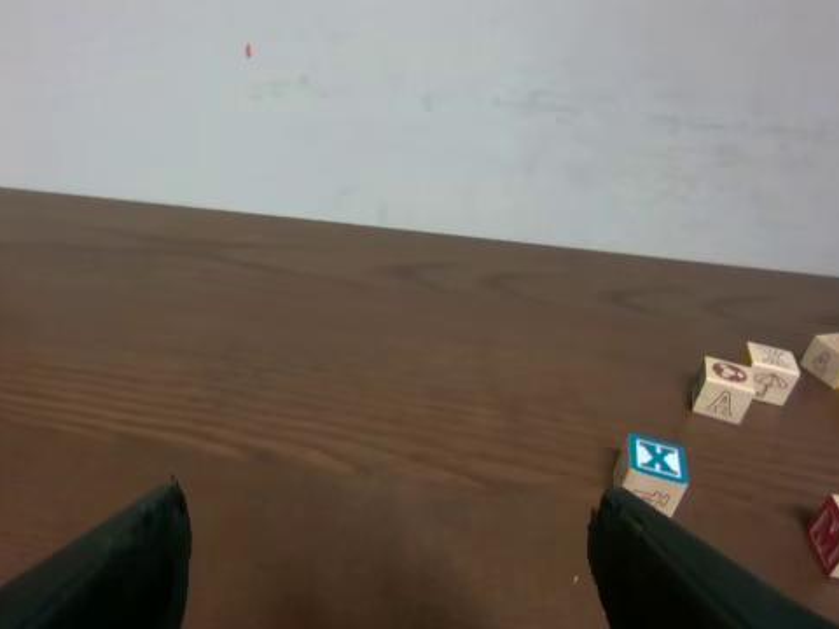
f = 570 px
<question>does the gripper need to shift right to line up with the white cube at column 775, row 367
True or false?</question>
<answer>true</answer>
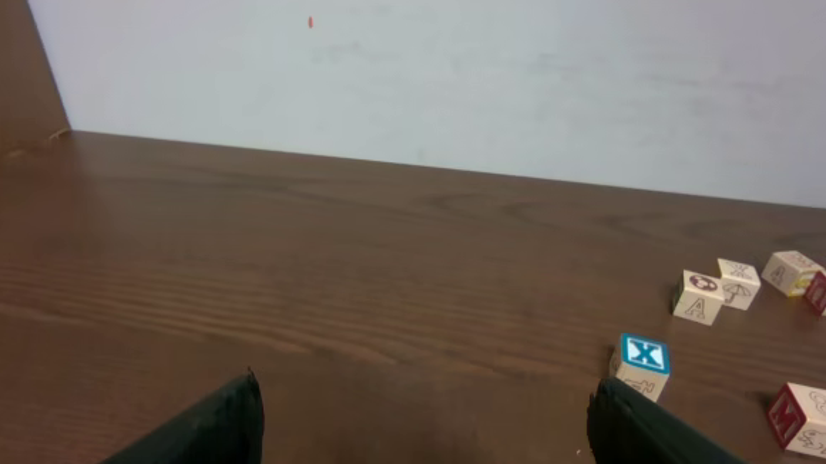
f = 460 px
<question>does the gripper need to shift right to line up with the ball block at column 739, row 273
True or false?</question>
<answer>true</answer>
